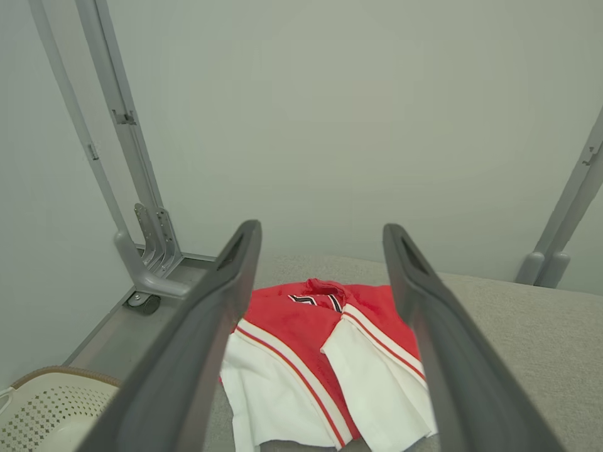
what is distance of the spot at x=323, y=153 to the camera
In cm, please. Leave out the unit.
58.7

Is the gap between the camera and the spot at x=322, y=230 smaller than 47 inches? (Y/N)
Y.

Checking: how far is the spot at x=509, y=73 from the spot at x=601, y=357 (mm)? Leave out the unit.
425

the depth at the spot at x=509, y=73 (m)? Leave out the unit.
0.473

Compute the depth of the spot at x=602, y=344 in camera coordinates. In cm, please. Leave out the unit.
31.5

